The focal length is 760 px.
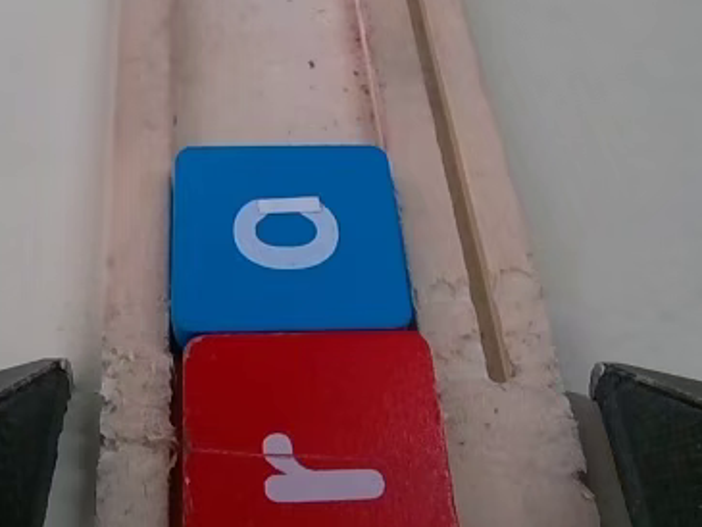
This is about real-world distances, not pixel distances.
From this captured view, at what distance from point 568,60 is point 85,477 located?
0.109 m

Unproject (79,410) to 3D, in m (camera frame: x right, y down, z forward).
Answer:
(-0.037, 0.020, 0.099)

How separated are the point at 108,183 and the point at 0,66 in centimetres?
3.5

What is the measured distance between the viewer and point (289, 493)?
0.278 ft

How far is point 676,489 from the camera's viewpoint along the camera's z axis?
0.276 ft

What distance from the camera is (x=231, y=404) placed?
9.0 cm

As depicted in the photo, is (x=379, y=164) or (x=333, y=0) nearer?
(x=379, y=164)

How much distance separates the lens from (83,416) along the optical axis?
99mm

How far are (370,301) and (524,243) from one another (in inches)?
1.17

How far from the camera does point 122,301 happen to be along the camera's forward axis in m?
0.102

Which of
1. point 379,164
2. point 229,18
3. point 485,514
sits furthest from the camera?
point 229,18

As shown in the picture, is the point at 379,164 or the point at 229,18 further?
the point at 229,18

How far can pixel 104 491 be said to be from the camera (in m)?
0.087

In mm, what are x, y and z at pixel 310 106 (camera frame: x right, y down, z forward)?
(-7, -26, 130)

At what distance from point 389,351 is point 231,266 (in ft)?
0.077

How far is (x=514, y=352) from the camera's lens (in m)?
0.107

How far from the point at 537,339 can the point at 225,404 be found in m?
0.045

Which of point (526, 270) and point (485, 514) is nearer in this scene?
point (485, 514)

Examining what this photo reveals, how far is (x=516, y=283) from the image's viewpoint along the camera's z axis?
11.3 cm

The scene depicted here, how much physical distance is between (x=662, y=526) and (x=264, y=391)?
4.7cm

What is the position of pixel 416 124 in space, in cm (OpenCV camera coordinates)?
(1.0, -2.3, 12.9)

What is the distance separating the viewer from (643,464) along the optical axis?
0.091 m

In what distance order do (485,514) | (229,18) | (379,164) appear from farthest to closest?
(229,18) > (379,164) > (485,514)
